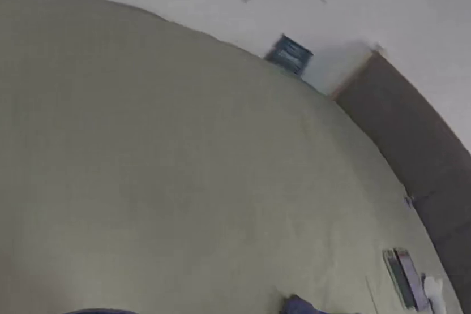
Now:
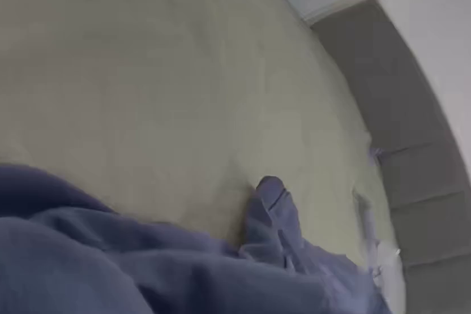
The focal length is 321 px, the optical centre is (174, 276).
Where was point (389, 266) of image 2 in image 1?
[438, 295]
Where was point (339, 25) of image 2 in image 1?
[355, 89]
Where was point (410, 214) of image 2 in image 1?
[451, 242]
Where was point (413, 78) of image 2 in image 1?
[425, 116]
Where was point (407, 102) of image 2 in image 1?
[426, 142]
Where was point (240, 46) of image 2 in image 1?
[266, 214]
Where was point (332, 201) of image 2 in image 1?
[350, 279]
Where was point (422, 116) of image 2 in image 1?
[440, 150]
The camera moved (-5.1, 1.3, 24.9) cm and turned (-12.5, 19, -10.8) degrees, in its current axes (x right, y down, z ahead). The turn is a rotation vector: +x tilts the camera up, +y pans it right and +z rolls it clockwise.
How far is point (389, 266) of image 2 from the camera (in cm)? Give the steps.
Same point in image 1: (438, 295)
Lens distortion: too large to triangulate
Depth ≈ 62.4 cm
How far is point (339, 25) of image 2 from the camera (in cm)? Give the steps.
Same point in image 1: (355, 89)
Lens distortion: too large to triangulate
Depth ≈ 81.7 cm
